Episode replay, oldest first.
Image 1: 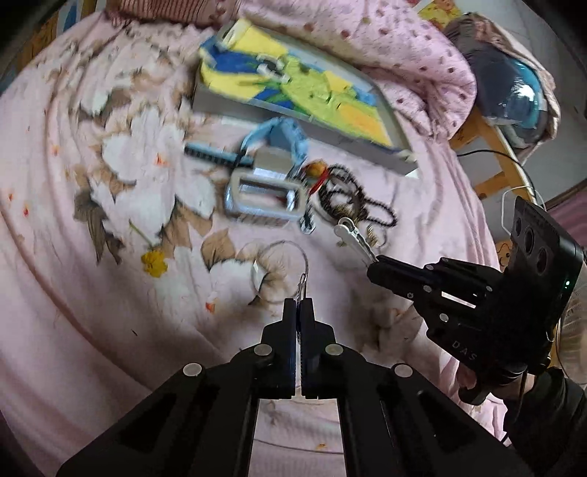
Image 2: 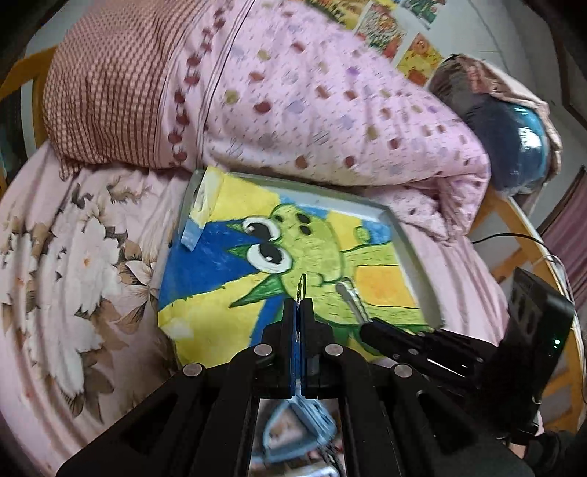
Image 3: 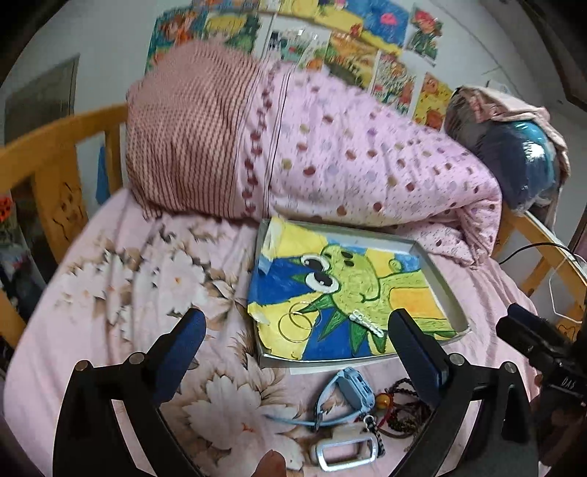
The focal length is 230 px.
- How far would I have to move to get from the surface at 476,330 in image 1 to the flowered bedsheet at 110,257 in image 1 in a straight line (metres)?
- ~0.234 metres
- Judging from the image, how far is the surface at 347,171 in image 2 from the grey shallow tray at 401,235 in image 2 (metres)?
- ~0.163 metres
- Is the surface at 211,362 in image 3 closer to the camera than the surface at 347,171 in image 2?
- Yes
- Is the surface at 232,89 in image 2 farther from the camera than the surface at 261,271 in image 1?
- Yes
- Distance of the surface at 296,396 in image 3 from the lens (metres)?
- ~0.204 metres
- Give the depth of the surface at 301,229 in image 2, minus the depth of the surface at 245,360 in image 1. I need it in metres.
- 0.243 metres
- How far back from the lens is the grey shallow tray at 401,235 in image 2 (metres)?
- ~0.374 metres
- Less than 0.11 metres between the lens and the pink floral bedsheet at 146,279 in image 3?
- No
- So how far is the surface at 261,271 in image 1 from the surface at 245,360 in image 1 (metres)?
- ~0.097 metres
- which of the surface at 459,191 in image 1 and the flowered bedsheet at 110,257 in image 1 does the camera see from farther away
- The surface at 459,191 in image 1
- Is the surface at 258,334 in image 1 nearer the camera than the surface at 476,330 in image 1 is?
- No
